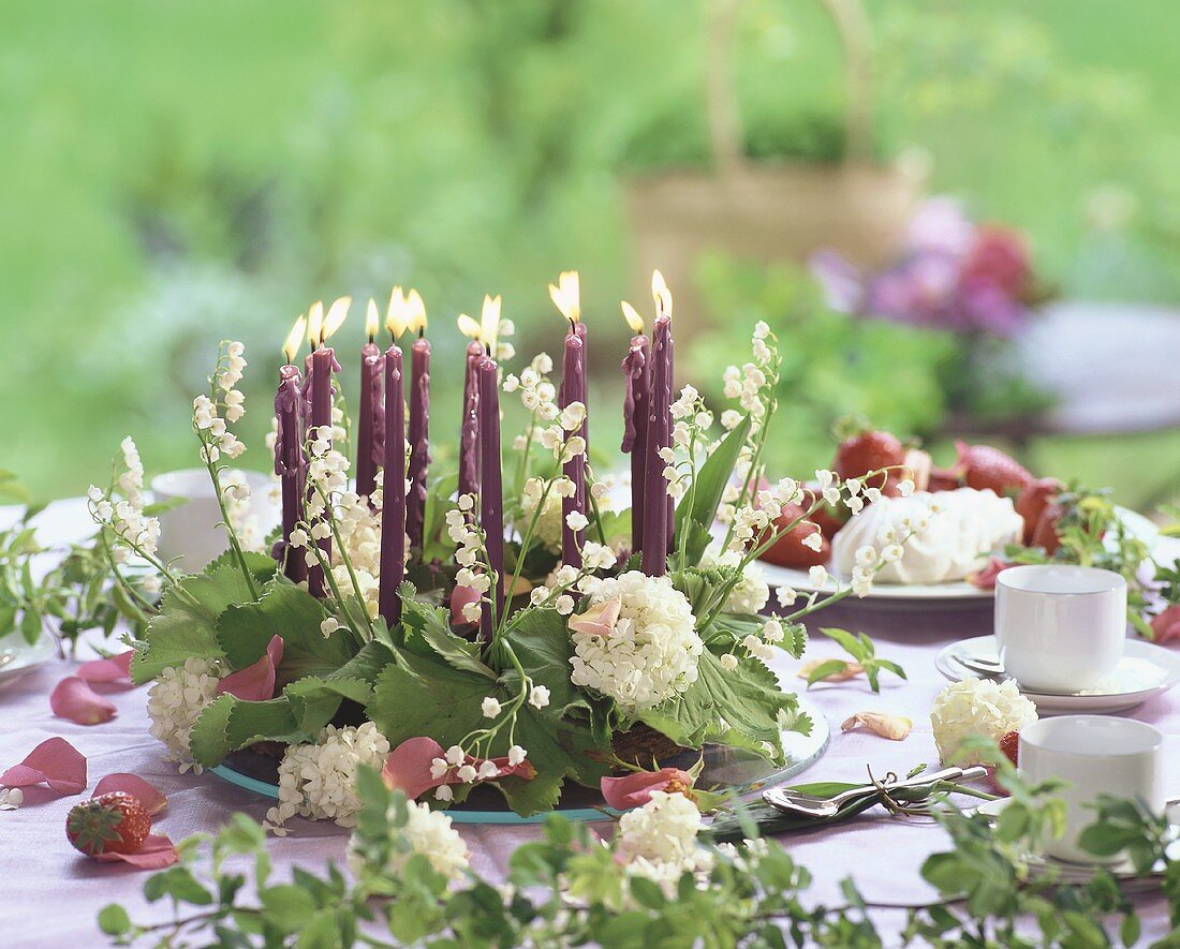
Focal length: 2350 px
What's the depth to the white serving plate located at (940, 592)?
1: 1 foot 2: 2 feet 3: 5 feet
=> 3: 5 feet
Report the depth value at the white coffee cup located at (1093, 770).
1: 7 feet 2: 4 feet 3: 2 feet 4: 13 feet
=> 2: 4 feet
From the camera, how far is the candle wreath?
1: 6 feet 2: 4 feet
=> 2: 4 feet
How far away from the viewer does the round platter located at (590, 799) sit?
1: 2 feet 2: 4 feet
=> 2: 4 feet
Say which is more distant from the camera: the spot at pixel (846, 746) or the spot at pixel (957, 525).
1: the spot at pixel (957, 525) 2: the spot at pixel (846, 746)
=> 1: the spot at pixel (957, 525)
